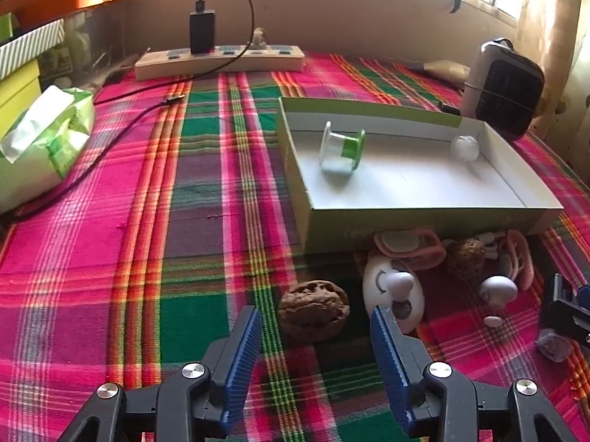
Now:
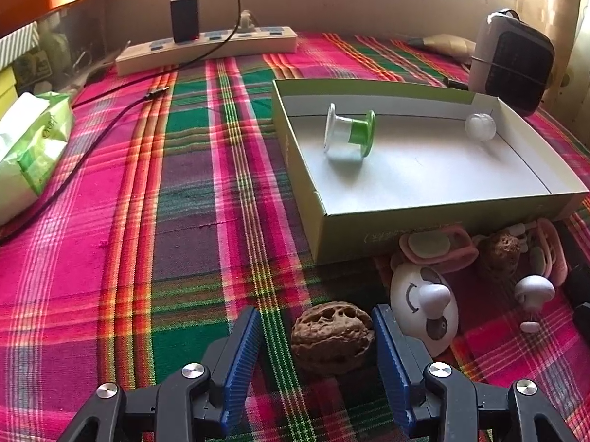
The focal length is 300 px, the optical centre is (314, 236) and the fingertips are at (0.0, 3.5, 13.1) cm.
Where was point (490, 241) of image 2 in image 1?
[458, 244]
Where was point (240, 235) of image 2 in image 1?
[241, 226]
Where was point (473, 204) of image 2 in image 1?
[444, 211]
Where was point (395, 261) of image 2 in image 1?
[371, 254]
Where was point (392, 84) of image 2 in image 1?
[387, 106]
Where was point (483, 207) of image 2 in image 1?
[454, 214]
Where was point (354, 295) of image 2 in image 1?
[335, 279]
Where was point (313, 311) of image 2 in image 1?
[299, 284]
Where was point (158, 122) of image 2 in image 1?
[174, 126]
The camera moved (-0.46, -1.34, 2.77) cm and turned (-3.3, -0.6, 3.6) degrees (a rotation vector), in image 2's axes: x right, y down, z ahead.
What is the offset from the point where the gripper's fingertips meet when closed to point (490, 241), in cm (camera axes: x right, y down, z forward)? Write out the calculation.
Same point in image 1: (458, 244)
Lens distortion: too large to triangulate
Estimated depth: about 14.0 cm
Right of the camera: about 9.4 cm
Down from the camera: about 0.3 cm
Offset = (right, down, depth) - fingertips = (9.4, 0.3, 14.0) - (0.0, 3.5, 13.1) = (9.4, -3.2, 0.9) cm
Would closing now pinch that exact spot? no
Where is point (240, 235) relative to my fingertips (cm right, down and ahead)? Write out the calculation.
Same point in image 1: (241, 226)
Lens distortion: small
Corrected for the turn = (241, 226) rotated by (3.3, 0.6, -3.6) degrees = (243, 213)
Parallax in y = 213 - 235 = -22 px
Pixels from centre = 213 - 236 = -23 px
Depth = (focal length * move down - pixels from centre * move ahead) / parallax = (300 * (-1.34) - (-23) * 2.77) / (-22) = (-402 - (-63.71)) / (-22) = -338.29 / (-22) = 15.4 cm
Right of the camera = (x - centre x) * depth / focal length = (240 - 314) * 15.4 / 300 = -3.8 cm
Down from the camera = (y - centre y) * depth / focal length = (235 - 236) * 15.4 / 300 = -0.1 cm
Offset = (right, down, depth) - fingertips = (-3.8, -0.1, 15.4) - (0.0, 3.5, 13.1) = (-3.8, -3.6, 2.3) cm
Would closing now pinch that exact spot? no
